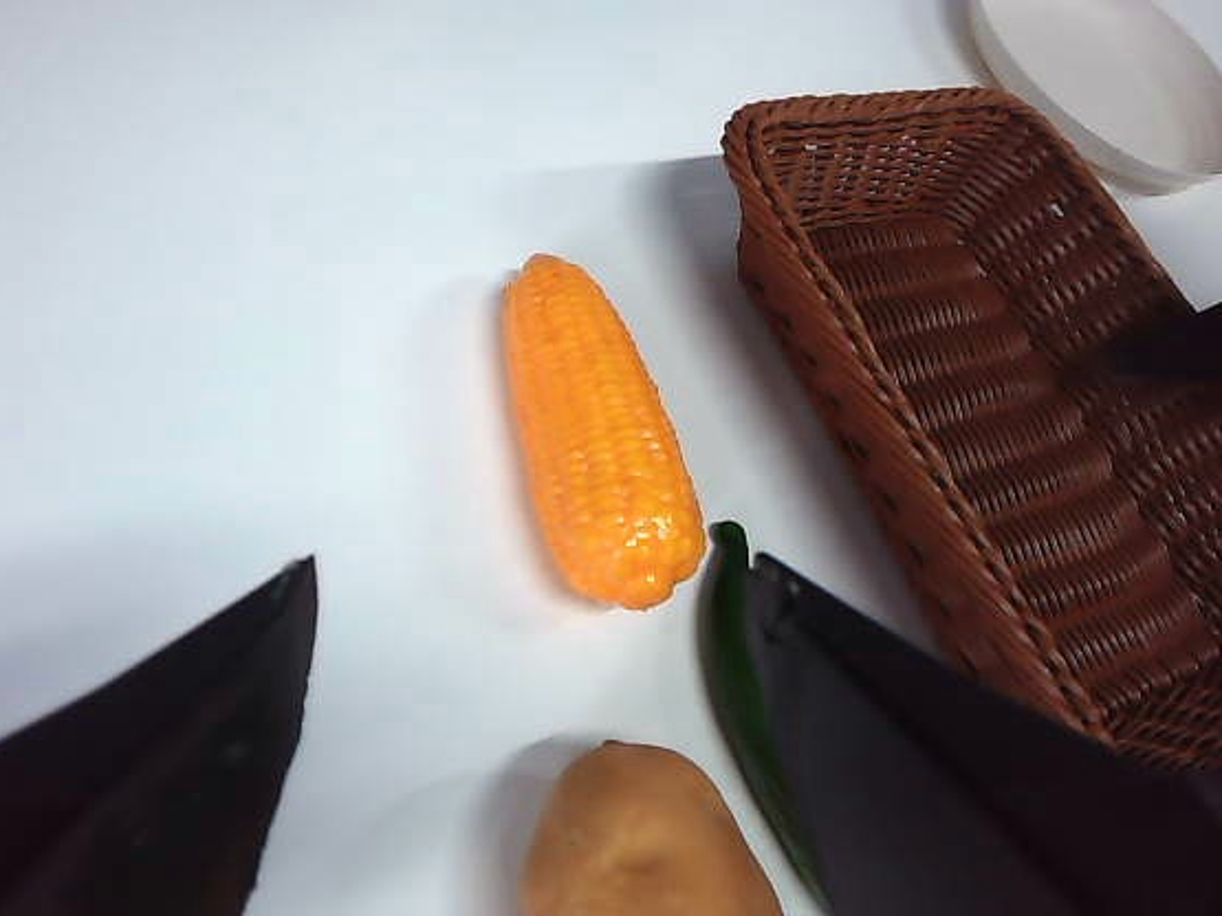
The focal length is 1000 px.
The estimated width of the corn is 53 mm.
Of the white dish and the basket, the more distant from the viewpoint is the white dish.
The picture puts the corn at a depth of 318 mm.
